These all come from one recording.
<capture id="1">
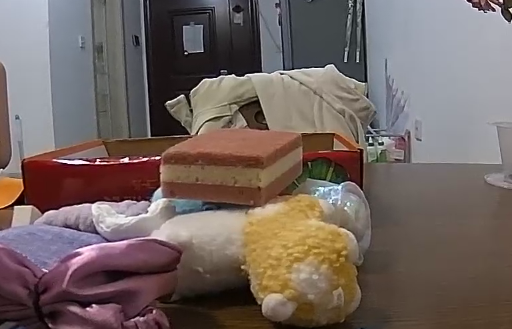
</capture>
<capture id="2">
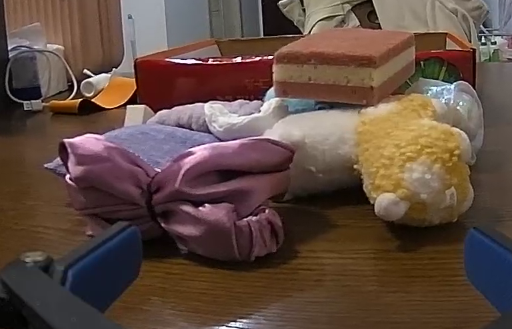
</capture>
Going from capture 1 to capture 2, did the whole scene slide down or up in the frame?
up
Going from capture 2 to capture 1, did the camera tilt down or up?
up
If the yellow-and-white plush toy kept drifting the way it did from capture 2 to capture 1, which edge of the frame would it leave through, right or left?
left
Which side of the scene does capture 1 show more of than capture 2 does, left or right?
right
